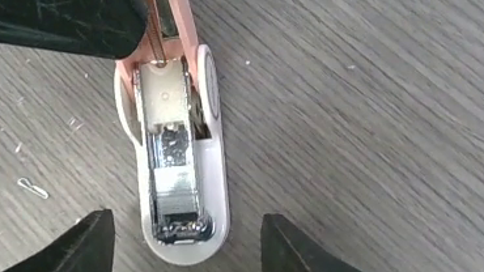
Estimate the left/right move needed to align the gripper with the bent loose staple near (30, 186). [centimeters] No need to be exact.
left by 5 centimeters
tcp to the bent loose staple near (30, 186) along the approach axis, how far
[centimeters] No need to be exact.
3 centimeters
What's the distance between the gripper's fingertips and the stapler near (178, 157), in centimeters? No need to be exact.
2 centimeters
